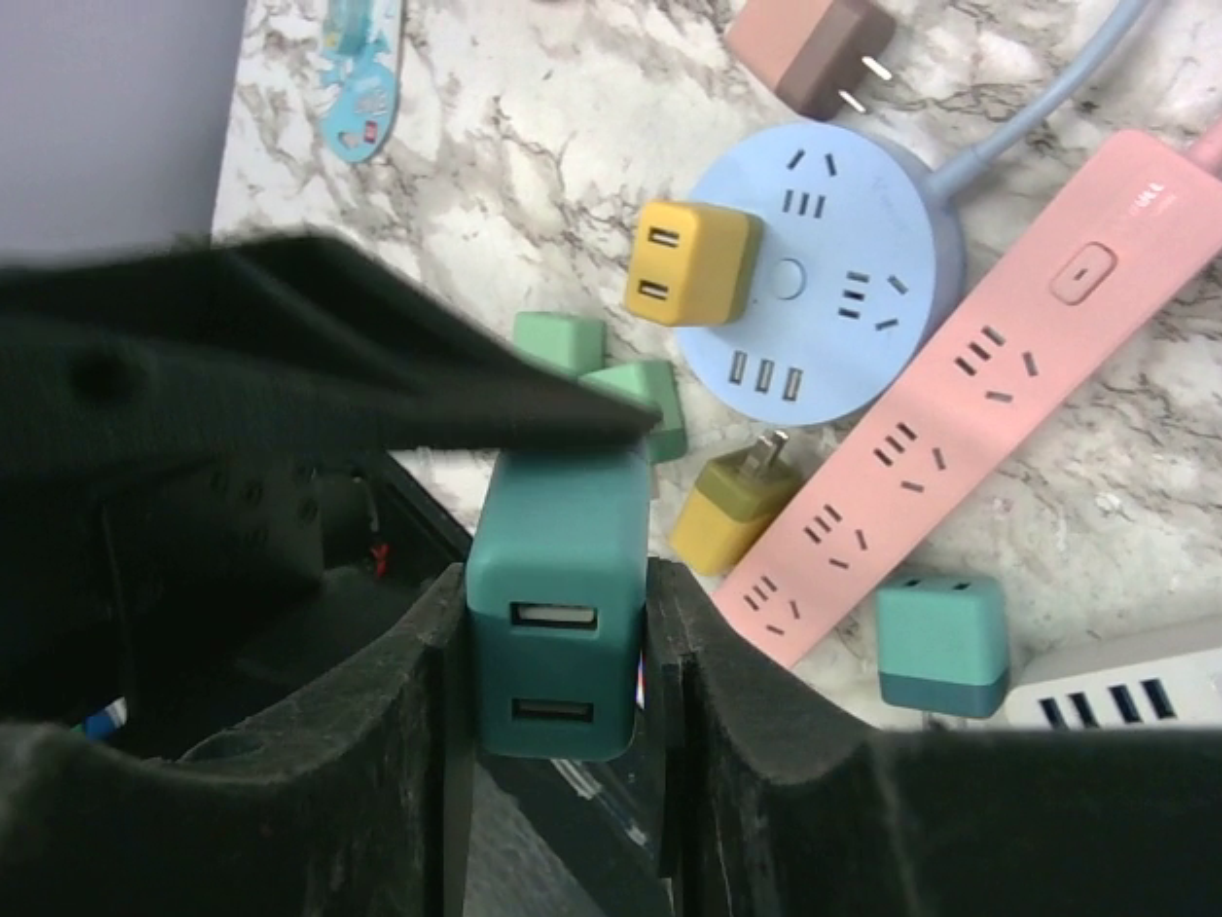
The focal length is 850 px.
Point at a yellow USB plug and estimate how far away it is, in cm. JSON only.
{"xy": [746, 487], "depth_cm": 32.8}
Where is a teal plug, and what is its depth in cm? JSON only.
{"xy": [555, 559], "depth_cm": 11.8}
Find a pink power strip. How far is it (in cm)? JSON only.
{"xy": [1147, 215], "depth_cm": 23.6}
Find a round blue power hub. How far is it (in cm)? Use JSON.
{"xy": [859, 267], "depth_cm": 29.0}
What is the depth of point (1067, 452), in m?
0.28
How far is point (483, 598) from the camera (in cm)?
11.8
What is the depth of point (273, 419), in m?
0.12
